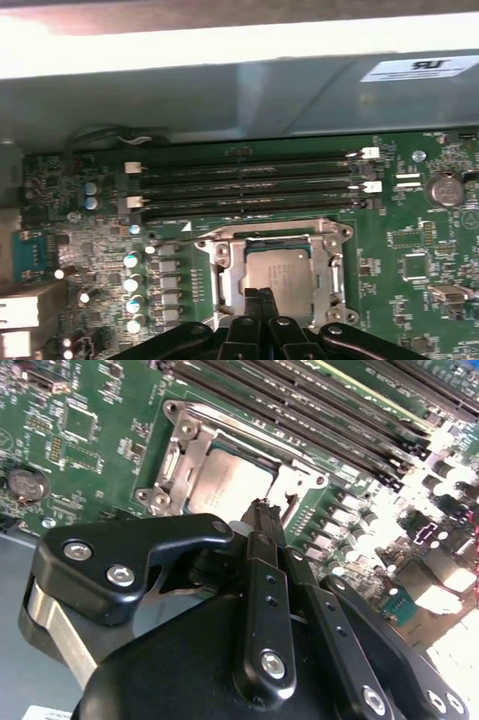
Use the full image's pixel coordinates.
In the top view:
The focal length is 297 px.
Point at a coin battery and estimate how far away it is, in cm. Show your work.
Pixel: (443, 189)
Opposite edges: (445, 172), (445, 207)
Apparent span = 207 - 172 = 35 px
True span: about 2.3 cm
Depth = focal length * true span / apparent span = 297 * 2.3 / 35 = 19.5 cm
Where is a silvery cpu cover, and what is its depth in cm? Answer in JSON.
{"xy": [226, 269], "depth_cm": 18.5}
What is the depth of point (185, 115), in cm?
14.3
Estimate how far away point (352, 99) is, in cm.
11.6
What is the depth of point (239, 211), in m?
0.19
